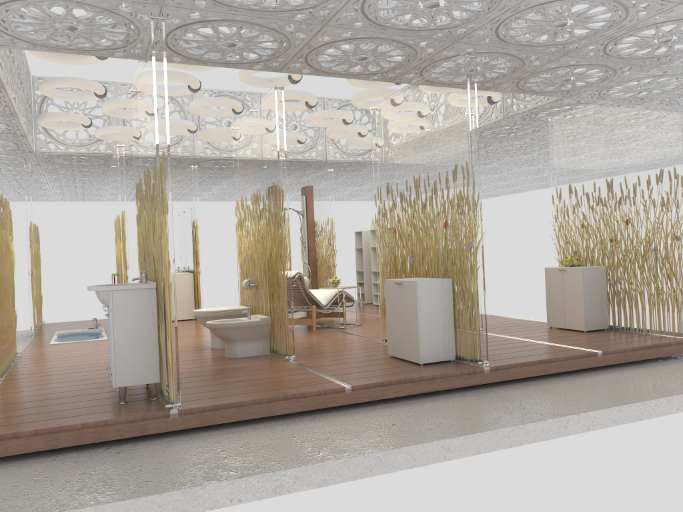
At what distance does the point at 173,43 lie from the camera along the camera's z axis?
5.38 metres

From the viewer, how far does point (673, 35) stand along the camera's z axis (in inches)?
206

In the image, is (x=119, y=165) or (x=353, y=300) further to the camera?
(x=353, y=300)

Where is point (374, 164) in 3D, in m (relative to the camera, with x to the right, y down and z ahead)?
(0.36, -1.01, 6.49)

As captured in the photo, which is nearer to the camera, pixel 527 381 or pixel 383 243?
pixel 527 381

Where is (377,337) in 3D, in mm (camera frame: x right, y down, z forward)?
(421, 956, 6977)

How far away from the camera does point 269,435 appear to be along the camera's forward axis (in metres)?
3.78

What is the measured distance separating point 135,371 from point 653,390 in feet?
12.7

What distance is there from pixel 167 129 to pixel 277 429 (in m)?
2.11

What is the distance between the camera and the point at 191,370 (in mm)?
5310

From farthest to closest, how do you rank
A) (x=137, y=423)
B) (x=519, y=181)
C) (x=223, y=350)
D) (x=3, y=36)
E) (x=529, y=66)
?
(x=519, y=181), (x=223, y=350), (x=529, y=66), (x=3, y=36), (x=137, y=423)

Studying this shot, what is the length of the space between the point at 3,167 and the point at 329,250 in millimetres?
6141

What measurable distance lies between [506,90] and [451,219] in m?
2.45

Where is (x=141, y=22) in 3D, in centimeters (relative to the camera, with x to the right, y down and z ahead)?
(-151, -177, 447)

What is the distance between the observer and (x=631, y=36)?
5.21 m

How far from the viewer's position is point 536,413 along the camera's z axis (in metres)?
4.04

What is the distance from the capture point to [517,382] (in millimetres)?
5003

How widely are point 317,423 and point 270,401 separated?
37cm

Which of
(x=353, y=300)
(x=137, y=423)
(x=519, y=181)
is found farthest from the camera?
(x=519, y=181)

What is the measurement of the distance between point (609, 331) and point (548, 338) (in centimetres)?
85

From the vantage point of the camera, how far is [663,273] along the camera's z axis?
6.09m

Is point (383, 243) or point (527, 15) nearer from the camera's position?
point (527, 15)

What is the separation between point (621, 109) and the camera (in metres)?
6.48
